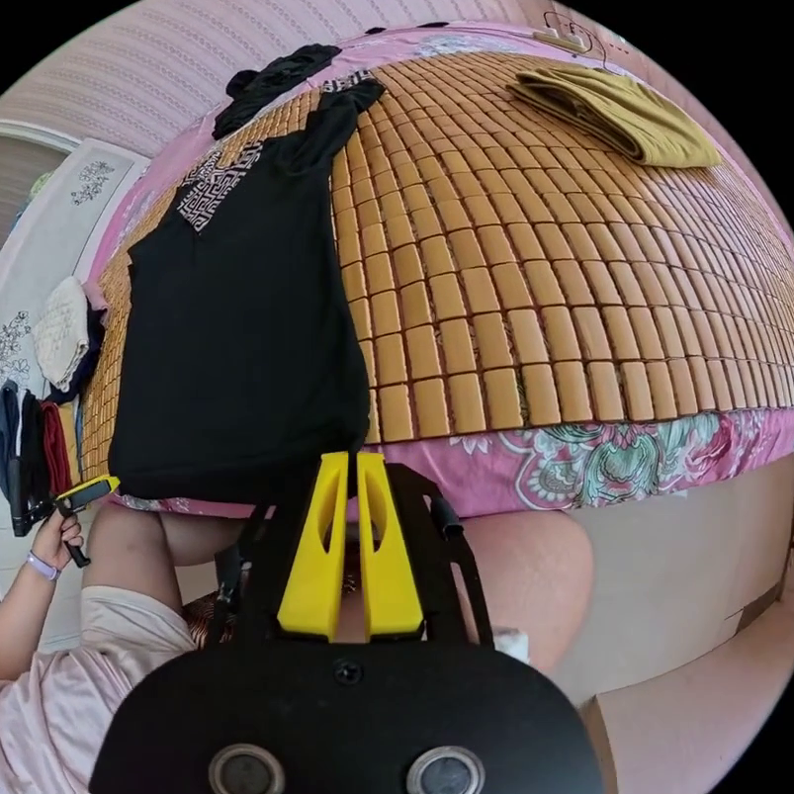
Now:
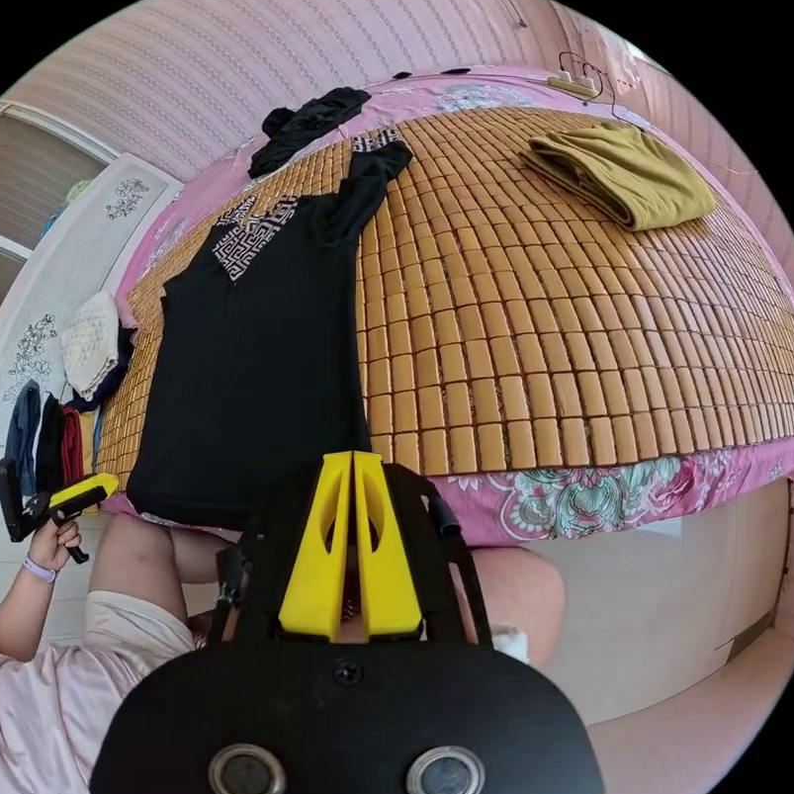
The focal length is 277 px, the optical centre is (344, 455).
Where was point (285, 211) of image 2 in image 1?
[250, 156]
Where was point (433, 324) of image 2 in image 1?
[420, 254]
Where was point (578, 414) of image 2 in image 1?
[607, 357]
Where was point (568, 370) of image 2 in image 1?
[590, 303]
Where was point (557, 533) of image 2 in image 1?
[582, 502]
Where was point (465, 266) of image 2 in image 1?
[453, 189]
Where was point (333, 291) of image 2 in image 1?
[300, 231]
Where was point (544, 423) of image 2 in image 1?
[567, 367]
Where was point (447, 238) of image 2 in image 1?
[430, 163]
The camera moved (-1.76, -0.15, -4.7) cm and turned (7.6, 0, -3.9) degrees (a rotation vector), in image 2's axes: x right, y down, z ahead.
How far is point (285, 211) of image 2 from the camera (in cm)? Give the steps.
Match in image 1: (250, 156)
Lens distortion: too large to triangulate
Depth by eye ~ 41.0 cm
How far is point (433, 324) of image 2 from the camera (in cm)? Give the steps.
Match in image 1: (420, 254)
Lens distortion: too large to triangulate
Depth by eye ~ 25.2 cm
